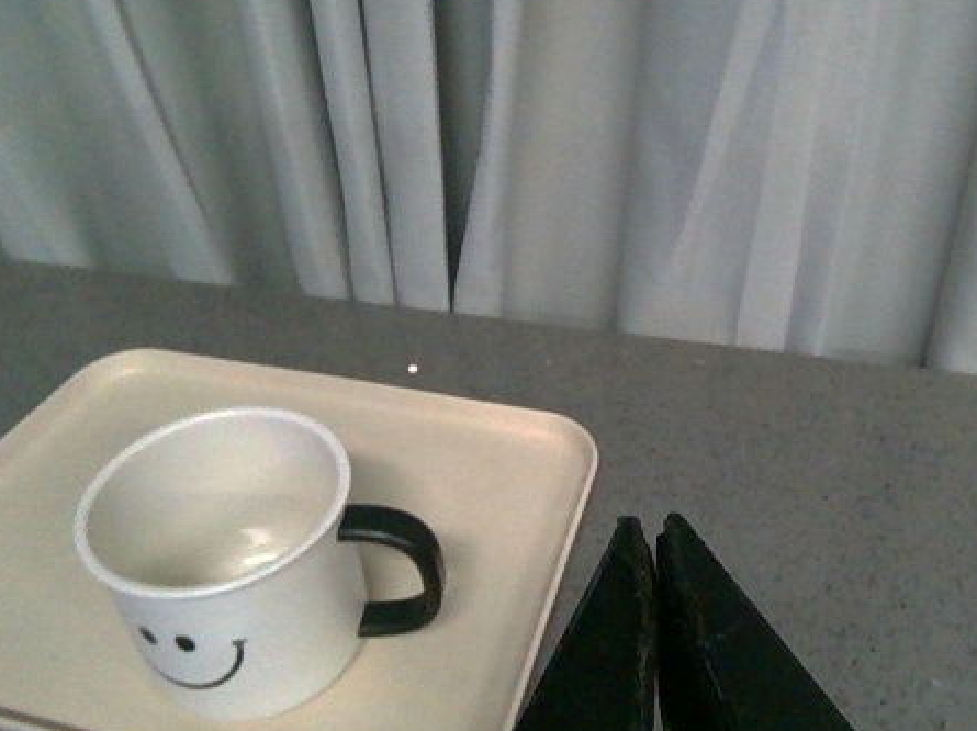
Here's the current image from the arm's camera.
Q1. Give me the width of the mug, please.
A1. Roughly 3.4 inches.

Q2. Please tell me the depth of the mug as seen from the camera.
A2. Roughly 14.8 inches.

